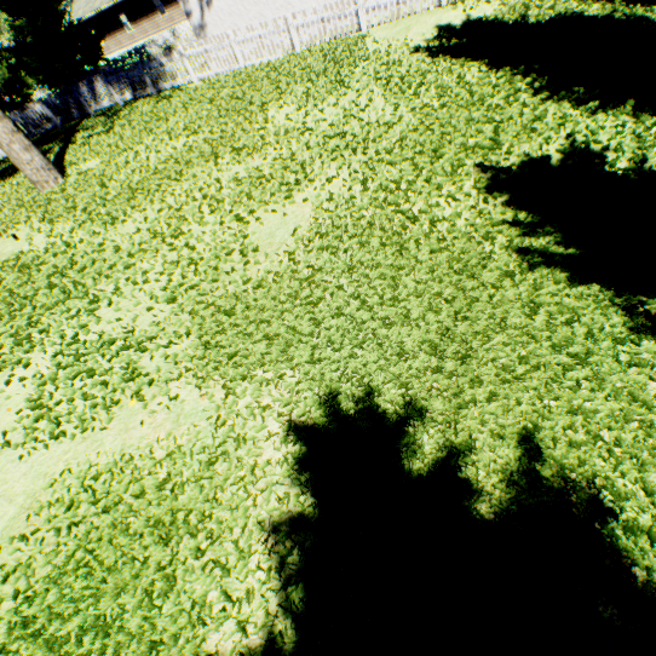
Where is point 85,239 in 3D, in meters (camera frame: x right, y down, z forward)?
(-4.84, -1.76, 8.15)

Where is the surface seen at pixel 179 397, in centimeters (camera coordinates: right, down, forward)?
(-162, 78, 432)

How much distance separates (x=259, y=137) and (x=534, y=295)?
7185mm

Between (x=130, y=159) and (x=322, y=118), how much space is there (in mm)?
6246

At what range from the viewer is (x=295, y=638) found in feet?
8.52

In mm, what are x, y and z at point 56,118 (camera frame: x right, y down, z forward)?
(-14461, -11157, 22180)

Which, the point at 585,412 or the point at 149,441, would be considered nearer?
the point at 585,412

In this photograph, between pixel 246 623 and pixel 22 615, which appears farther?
pixel 22 615

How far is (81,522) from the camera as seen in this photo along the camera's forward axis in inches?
142

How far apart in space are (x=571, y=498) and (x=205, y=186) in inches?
314

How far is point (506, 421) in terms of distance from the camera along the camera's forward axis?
125 inches

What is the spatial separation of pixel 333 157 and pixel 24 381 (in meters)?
5.86

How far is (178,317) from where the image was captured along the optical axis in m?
5.23

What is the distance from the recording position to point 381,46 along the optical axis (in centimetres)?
1110

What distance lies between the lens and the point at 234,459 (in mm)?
3650

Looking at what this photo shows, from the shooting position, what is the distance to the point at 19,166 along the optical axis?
11769 millimetres

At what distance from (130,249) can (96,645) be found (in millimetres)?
5881

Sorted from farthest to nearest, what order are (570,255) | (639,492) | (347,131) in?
(347,131) → (570,255) → (639,492)

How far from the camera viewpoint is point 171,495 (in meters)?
3.51

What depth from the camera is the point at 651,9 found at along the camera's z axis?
832 centimetres

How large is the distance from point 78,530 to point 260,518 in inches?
69.0

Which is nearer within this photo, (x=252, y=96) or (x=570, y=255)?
(x=570, y=255)

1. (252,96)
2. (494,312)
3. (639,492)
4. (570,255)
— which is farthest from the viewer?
(252,96)
